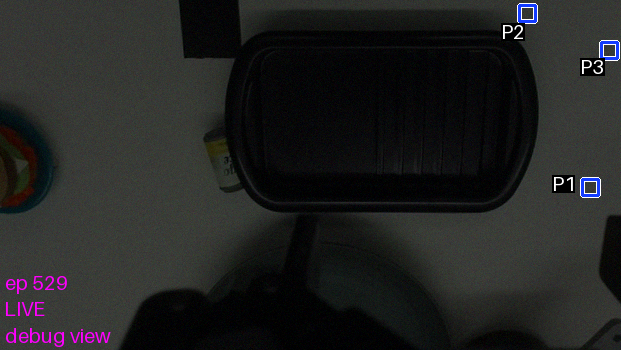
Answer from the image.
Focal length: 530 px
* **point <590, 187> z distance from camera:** 45.7 cm
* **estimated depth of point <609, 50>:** 42.0 cm
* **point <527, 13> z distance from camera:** 42.0 cm
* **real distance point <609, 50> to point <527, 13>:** 7.7 cm
